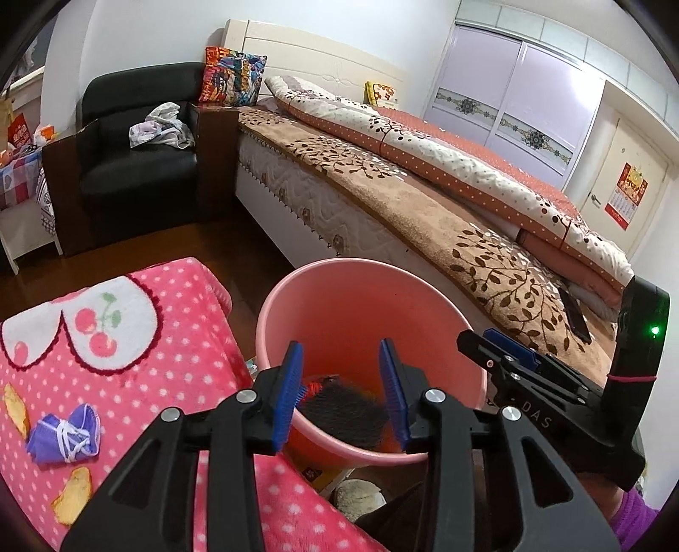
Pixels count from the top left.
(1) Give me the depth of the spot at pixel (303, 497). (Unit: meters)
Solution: 0.131 m
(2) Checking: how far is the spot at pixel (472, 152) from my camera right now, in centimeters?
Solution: 115.0 cm
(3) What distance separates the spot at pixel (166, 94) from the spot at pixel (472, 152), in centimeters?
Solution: 167.8 cm
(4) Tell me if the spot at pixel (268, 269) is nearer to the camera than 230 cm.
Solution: yes
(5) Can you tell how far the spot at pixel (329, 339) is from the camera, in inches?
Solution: 13.5 in
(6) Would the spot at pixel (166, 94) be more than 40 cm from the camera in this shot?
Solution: yes
